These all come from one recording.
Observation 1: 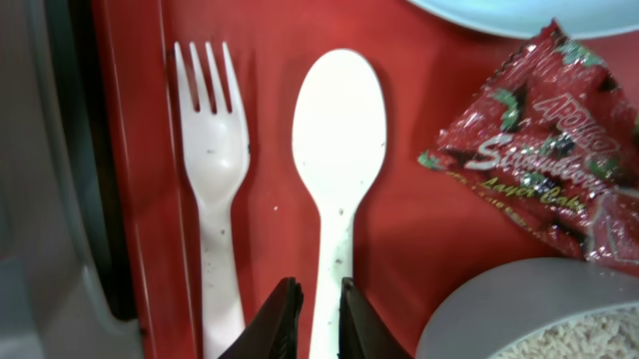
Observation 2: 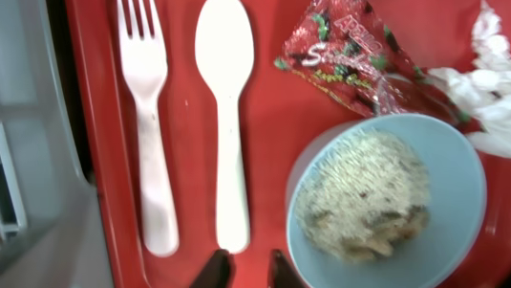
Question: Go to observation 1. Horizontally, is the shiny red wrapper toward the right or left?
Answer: right

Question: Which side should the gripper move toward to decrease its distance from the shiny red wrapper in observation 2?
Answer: right

